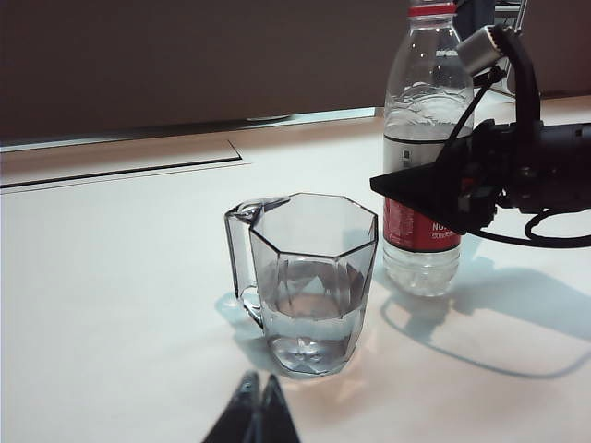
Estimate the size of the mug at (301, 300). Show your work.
Real span ≈ 12.1 cm
Edge pixels: (301, 193), (301, 372)
Span in the image = 372 − 193 = 179 px
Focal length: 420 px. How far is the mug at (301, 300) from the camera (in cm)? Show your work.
Distance from the camera = focal length × real span ÷ span in the image = 420 × 12.1 ÷ 179 = 28.4 cm
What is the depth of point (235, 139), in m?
0.687
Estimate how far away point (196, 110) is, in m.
0.674
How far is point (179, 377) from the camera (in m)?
0.281
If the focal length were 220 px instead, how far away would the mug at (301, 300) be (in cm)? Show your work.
Distance from the camera = focal length × real span ÷ span in the image = 220 × 12.1 ÷ 179 = 14.9 cm
